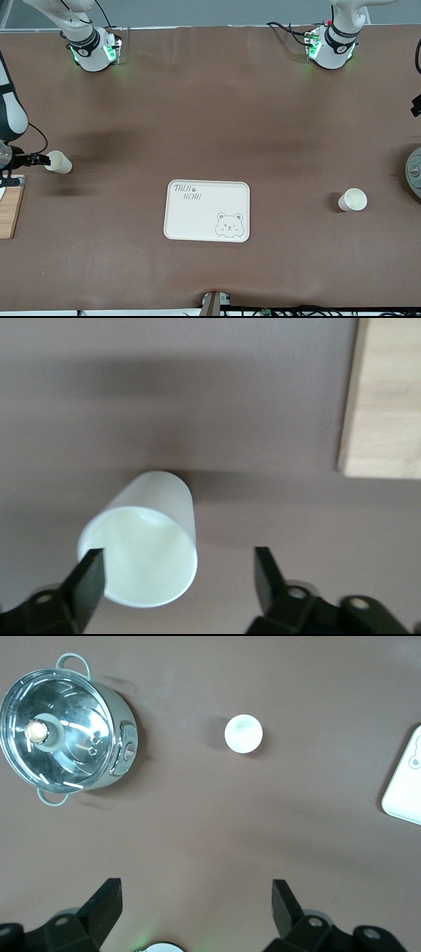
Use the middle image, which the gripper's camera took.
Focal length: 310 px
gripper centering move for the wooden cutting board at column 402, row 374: 16cm right and 10cm up
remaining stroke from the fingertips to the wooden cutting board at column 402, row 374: 6cm
